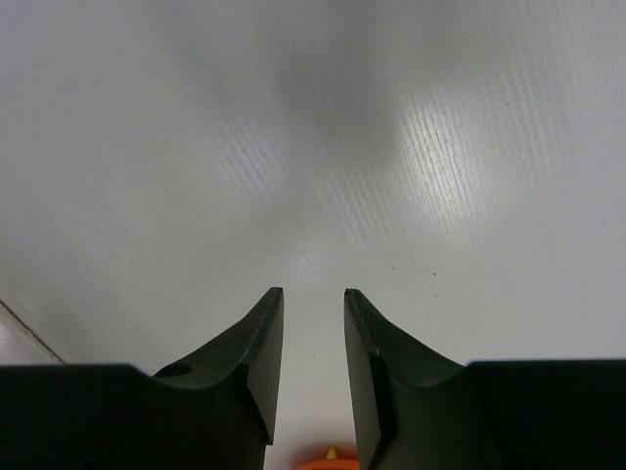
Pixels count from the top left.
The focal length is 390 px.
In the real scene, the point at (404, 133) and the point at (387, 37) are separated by 4.8 cm, point to point.
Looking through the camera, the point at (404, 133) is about 20.7 cm away.
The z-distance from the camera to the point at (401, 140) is 21.0 cm.
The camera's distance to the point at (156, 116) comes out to 22.3 cm.
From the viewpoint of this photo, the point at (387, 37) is 18.6 cm away.
